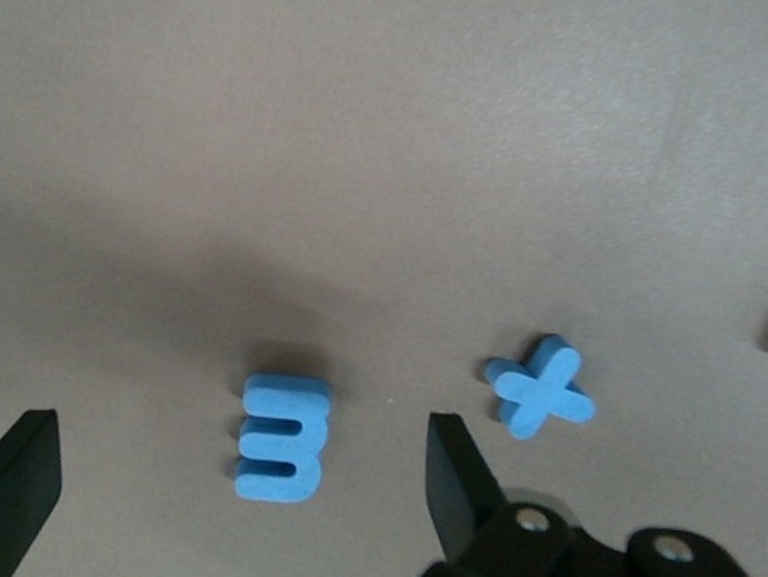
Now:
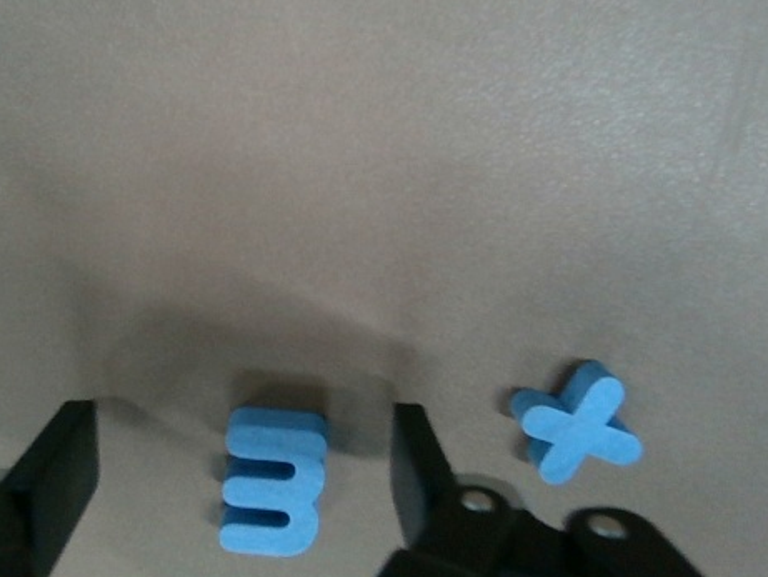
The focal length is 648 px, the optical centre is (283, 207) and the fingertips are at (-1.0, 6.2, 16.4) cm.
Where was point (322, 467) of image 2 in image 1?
[325, 425]
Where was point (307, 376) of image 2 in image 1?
[311, 344]
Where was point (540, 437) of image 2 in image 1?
[510, 399]
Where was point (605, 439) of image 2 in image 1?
[564, 400]
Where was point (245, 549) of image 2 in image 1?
[257, 496]
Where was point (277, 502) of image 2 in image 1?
[285, 455]
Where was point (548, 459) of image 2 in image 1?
[516, 417]
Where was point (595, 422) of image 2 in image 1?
[556, 386]
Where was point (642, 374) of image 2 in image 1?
[595, 346]
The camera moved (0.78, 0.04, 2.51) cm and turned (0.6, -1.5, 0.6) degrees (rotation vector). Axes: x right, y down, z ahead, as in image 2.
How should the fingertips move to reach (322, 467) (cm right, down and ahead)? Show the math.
In image 1: (325, 425)
Lens distortion: small
With the camera's turn undone = (325, 425) rotated by (-0.6, 1.5, -0.6) degrees = (345, 433)
Shift in y = 433 - 467 = -34 px
Pixels from centre = 433 - 207 = 226 px
Depth = (focal length · move down - pixels from centre · move ahead) / shift = (648 · 0.04 - 226 · 2.51) / (-34) = (25.92 - 567.26) / (-34) = -541.34 / (-34) = 15.9 cm
Right of the camera = (x - centre x) · depth / focal length = (322 - 283) · 15.9 / 648 = 1.0 cm
Down from the camera = (y - centre y) · depth / focal length = (467 - 207) · 15.9 / 648 = 6.4 cm
Offset = (right, down, depth) - fingertips = (1.0, 6.4, 15.9) - (-1.0, 6.2, 16.4) = (2.0, 0.2, -0.5) cm
Is that point where the fingertips would close? yes
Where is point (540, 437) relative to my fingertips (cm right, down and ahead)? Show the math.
In image 1: (510, 399)
Lens distortion: small
With the camera's turn undone = (510, 399) rotated by (-0.6, 1.5, -0.6) degrees = (532, 406)
Shift in y = 406 - 437 = -31 px
Pixels from centre = 406 - 207 = 199 px
Depth = (focal length · move down - pixels from centre · move ahead) / shift = (648 · 0.04 - 199 · 2.51) / (-31) = (25.92 - 499.49) / (-31) = -473.57 / (-31) = 15.3 cm
Right of the camera = (x - centre x) · depth / focal length = (540 - 283) · 15.3 / 648 = 6.1 cm
Down from the camera = (y - centre y) · depth / focal length = (437 - 207) · 15.3 / 648 = 5.4 cm
Offset = (right, down, depth) - fingertips = (6.1, 5.4, 15.3) - (-1.0, 6.2, 16.4) = (7.1, -0.8, -1.1) cm
Is that point where the fingertips would close? no
